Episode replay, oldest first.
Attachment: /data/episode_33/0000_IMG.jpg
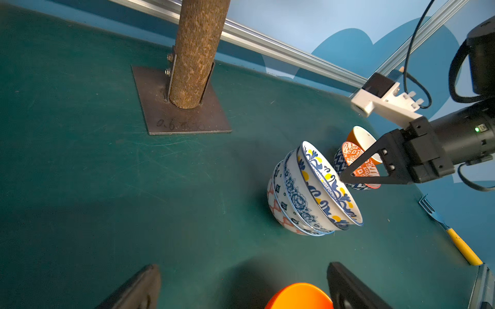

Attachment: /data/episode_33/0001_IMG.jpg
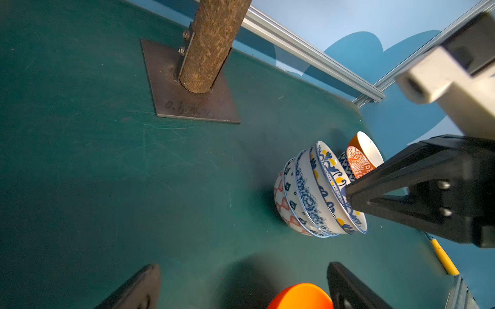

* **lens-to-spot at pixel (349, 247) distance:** 13.0 inches.
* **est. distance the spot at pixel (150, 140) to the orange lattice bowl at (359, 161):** 17.6 inches.
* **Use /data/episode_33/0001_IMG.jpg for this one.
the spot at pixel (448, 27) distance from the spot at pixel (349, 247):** 29.4 inches.
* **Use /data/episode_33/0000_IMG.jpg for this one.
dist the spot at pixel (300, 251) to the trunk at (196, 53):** 11.8 inches.
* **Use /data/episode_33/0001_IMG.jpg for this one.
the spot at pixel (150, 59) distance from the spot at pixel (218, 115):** 4.8 inches.
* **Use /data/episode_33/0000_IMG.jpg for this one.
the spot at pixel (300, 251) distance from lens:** 10.4 inches.
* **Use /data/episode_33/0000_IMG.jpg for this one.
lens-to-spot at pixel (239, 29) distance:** 14.2 inches.
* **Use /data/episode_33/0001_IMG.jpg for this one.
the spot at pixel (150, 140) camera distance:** 8.4 inches.
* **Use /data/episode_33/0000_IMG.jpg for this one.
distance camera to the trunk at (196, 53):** 8.8 inches.
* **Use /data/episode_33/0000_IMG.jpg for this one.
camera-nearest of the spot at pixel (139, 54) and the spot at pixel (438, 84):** The spot at pixel (139, 54).
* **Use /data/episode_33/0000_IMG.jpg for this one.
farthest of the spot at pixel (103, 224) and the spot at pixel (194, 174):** The spot at pixel (194, 174).
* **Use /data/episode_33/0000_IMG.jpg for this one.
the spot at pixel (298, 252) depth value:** 10.3 inches.
